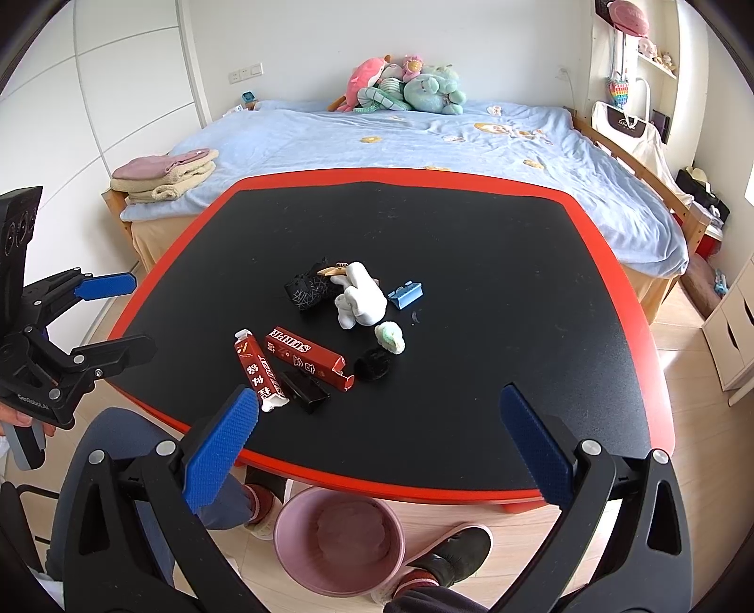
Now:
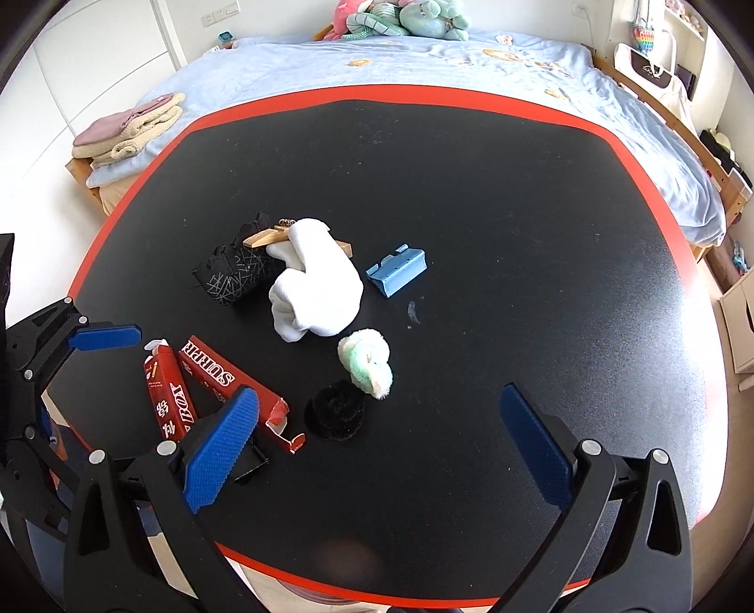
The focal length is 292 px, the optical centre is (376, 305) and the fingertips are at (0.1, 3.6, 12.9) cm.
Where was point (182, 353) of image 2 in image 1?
[269, 336]
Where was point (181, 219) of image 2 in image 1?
[250, 258]
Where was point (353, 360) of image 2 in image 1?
[384, 334]
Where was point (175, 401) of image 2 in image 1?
[262, 365]
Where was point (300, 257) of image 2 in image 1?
[354, 283]
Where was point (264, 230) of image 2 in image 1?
[329, 267]
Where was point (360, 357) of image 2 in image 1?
[388, 333]
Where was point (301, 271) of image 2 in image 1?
[356, 288]
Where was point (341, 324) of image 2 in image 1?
[376, 319]
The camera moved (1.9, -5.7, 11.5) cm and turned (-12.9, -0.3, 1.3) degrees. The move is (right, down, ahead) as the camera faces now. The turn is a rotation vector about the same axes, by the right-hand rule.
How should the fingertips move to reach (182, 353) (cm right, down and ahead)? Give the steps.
In image 1: (269, 336)
Lens distortion: too large to triangulate
Depth by eye ≈ 14.7 cm
Right of the camera ≈ -11.8 cm
Down from the camera ≈ 2.9 cm
From the fingertips = (right, down, depth) - fingertips = (-11.8, 2.9, 14.7) - (0.1, 3.6, 12.9) = (-11.9, -0.7, 1.8) cm
Between the fingers? no
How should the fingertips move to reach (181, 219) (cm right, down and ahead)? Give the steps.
In image 1: (250, 258)
Lens distortion: too large to triangulate
Depth by eye ≈ 22.8 cm
Right of the camera ≈ -19.0 cm
Down from the camera ≈ -8.3 cm
From the fingertips = (right, down, depth) - fingertips = (-19.0, -8.3, 22.8) - (0.1, 3.6, 12.9) = (-19.1, -11.9, 9.9) cm
Between the fingers? no
